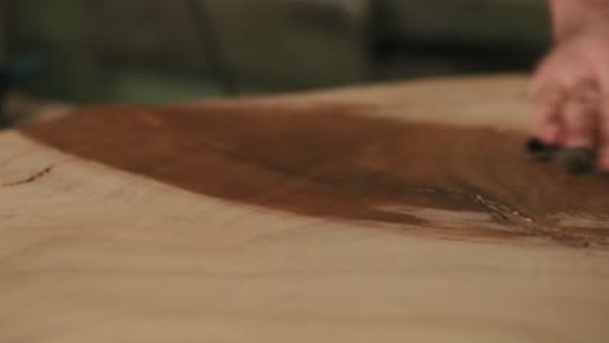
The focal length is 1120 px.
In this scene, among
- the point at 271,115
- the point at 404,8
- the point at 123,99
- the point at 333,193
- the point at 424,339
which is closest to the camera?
the point at 424,339

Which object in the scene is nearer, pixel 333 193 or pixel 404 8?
pixel 333 193

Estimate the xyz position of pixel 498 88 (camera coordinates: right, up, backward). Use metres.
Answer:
(0.19, 0.08, -1.07)

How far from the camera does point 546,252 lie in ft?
2.07

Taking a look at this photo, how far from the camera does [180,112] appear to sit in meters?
0.95

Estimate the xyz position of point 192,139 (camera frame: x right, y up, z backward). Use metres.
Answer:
(-0.08, 0.02, -0.85)

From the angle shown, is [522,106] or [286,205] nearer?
[286,205]

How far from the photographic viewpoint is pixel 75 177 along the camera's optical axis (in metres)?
0.76

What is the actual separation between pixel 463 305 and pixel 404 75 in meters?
2.03

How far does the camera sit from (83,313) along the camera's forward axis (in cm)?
56

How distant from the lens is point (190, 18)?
2672 millimetres

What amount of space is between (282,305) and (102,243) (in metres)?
0.13

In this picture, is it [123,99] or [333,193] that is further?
[123,99]

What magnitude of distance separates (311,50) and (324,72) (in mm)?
59

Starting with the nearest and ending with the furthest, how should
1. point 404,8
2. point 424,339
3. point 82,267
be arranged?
point 424,339, point 82,267, point 404,8

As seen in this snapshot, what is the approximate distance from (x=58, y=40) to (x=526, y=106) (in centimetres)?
221

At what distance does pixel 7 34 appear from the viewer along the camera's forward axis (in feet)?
10.2

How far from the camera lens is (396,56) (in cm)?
257

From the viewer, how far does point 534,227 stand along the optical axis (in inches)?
27.1

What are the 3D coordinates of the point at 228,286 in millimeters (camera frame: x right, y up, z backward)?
(-39, -59, -579)

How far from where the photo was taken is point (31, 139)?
847 millimetres

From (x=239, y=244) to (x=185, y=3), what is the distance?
6.81 feet

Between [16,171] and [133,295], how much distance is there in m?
0.24
